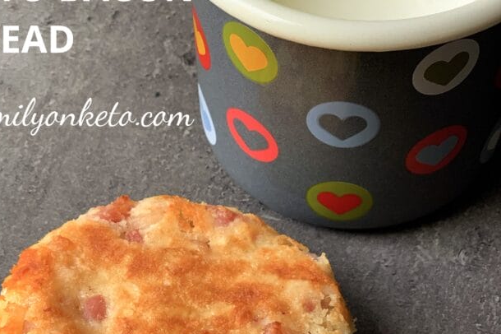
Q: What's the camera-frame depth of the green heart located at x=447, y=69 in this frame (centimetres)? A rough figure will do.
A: 35 cm, roughly.
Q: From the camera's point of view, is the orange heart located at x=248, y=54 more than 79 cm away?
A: No
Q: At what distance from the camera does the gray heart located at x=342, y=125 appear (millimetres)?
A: I'd estimate 361 mm.
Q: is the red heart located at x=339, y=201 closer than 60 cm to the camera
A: Yes
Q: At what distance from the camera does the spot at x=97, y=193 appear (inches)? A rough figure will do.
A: Approximately 17 in.
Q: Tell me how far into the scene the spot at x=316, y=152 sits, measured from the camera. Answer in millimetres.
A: The spot at x=316, y=152 sits about 372 mm away.
